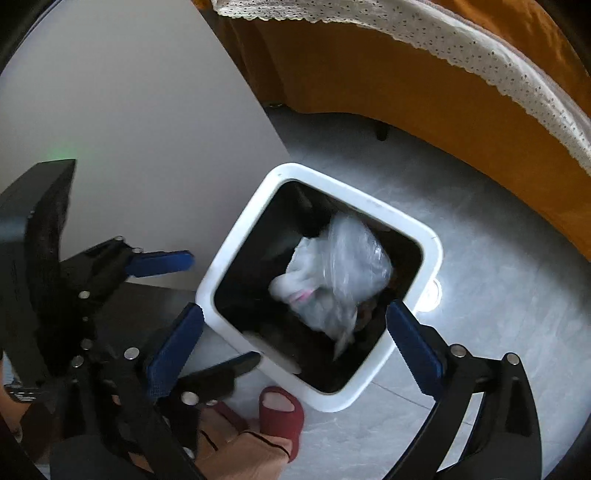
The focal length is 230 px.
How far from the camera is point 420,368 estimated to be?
0.069 meters

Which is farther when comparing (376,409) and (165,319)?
(165,319)

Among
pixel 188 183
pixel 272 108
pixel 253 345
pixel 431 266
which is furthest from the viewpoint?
pixel 272 108

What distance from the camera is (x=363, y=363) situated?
181 mm

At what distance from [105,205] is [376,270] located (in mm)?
303

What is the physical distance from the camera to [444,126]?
0.956ft

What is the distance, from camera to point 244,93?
0.270 m

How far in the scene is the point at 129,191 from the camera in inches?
8.04

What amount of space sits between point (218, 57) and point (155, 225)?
23.4 cm

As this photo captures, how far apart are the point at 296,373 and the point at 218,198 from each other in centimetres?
27.7

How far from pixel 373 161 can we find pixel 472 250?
33.6 cm

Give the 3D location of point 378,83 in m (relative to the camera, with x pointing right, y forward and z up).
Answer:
(0.138, 0.284, 0.261)

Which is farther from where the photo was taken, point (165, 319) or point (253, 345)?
point (165, 319)

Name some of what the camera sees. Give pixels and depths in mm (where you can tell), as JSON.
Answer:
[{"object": "orange bed", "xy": [406, 92], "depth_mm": 270}, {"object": "bag", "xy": [340, 273]}, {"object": "red slipper", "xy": [280, 413], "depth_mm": 408}, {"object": "bin", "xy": [436, 251], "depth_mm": 183}, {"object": "white lace cover", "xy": [443, 40]}]

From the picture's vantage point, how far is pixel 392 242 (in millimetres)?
236

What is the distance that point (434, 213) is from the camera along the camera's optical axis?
1.512 ft

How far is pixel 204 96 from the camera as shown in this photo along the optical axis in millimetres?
223

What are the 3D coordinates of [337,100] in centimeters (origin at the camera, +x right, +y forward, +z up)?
(8.7, 39.2, 28.9)
